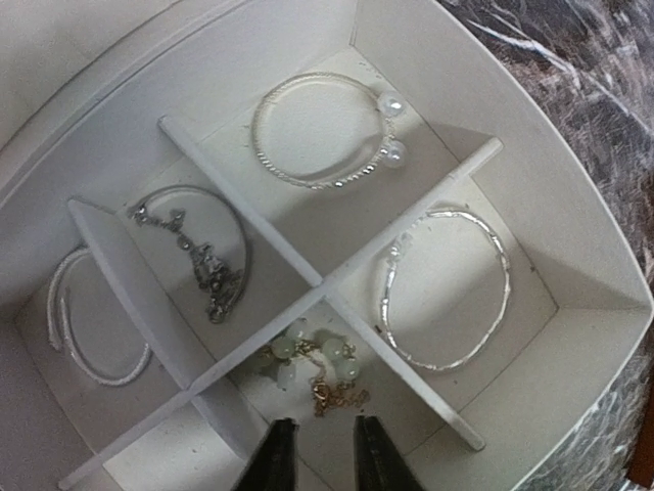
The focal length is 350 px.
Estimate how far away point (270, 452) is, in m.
0.074
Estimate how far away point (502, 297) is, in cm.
13.7
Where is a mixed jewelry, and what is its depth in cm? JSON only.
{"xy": [389, 102], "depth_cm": 13.3}
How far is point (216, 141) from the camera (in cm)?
13.9
